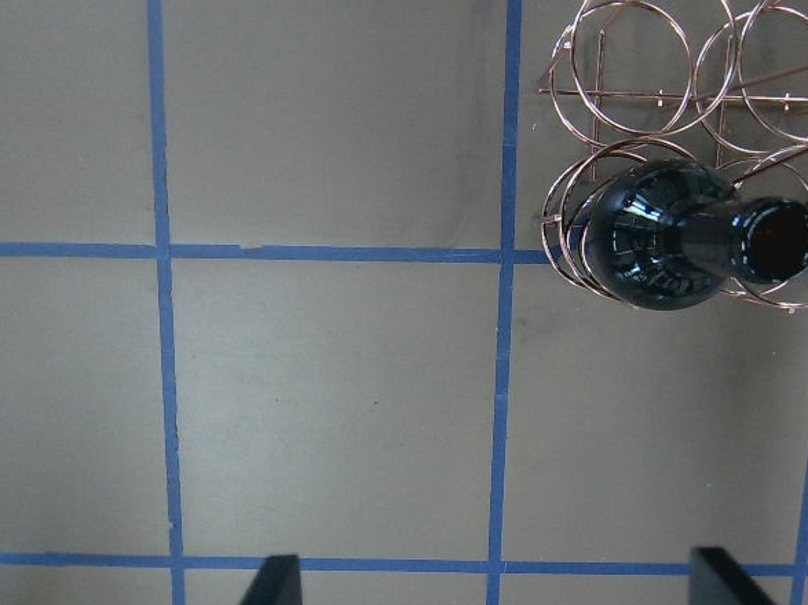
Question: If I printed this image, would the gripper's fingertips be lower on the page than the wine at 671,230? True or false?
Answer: True.

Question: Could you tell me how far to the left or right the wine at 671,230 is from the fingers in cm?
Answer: 8.1 to the right

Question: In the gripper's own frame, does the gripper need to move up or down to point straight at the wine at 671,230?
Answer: up

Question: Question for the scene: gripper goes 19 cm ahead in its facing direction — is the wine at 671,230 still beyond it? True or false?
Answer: False.

